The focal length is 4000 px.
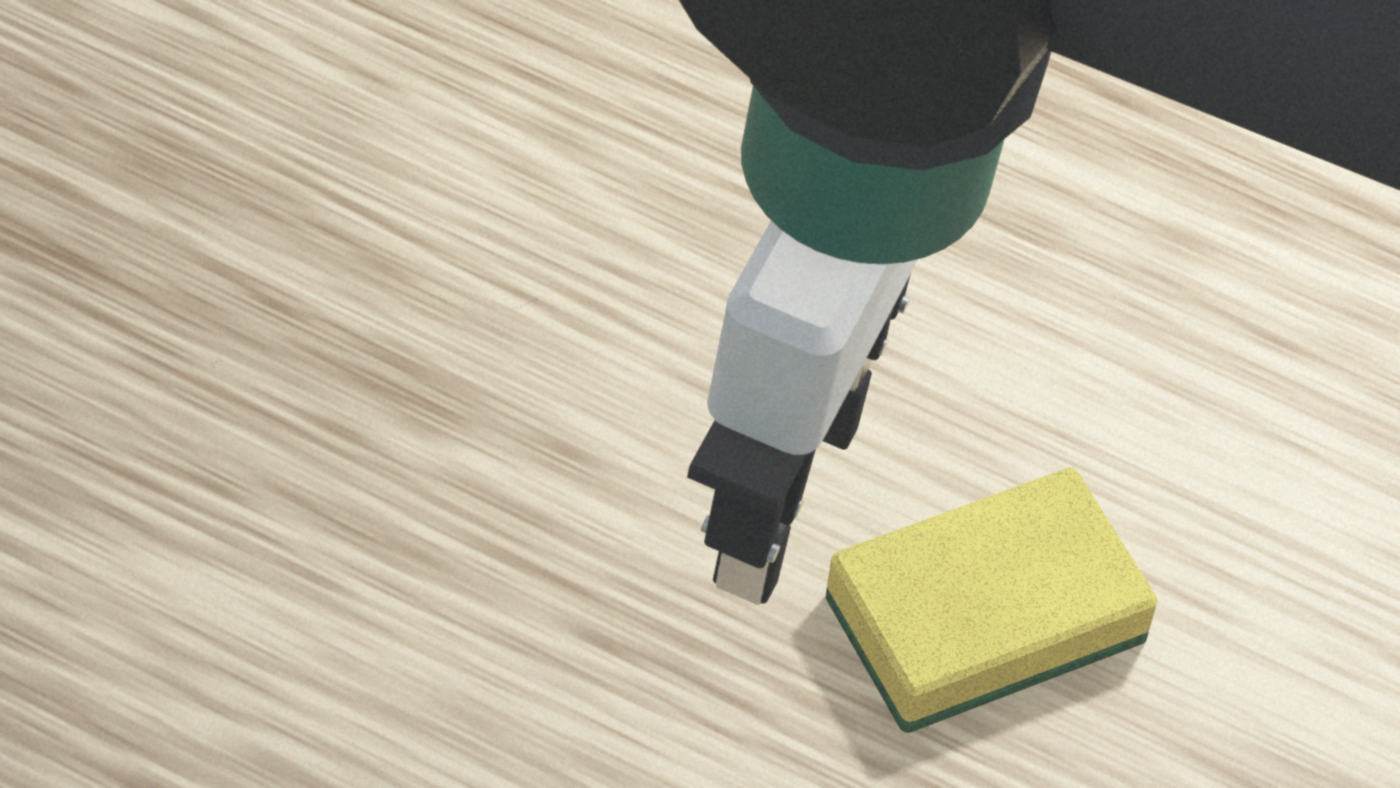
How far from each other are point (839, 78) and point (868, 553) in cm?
48.4

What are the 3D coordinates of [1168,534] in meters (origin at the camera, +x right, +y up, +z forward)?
(0.157, -0.047, 1.343)

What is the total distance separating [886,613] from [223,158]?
30.3cm

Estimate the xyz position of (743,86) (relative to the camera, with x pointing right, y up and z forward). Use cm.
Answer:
(1.6, 11.1, 144.7)

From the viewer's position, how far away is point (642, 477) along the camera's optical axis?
1.344m

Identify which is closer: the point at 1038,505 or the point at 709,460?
the point at 709,460

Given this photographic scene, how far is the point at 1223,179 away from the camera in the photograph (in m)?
1.435

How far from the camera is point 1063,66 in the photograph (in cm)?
146.2

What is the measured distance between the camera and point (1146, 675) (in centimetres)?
130.9

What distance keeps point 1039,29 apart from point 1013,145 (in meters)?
0.642

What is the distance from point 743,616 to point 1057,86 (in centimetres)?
26.1

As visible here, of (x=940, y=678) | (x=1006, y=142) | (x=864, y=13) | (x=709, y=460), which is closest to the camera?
(x=864, y=13)

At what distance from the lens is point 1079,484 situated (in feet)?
4.335

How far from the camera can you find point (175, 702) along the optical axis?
1.282 meters

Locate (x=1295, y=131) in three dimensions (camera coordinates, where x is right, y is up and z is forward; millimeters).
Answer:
(117, 52, 789)

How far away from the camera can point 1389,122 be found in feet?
2.528

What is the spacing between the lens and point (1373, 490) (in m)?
1.358

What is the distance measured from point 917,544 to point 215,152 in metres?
0.298

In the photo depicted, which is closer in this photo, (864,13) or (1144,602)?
(864,13)

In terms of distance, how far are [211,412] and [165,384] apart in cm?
2.0

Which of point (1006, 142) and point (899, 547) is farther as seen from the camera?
point (1006, 142)

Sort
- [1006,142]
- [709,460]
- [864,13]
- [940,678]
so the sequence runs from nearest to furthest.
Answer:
[864,13], [709,460], [940,678], [1006,142]

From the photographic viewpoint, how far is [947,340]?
1385 millimetres
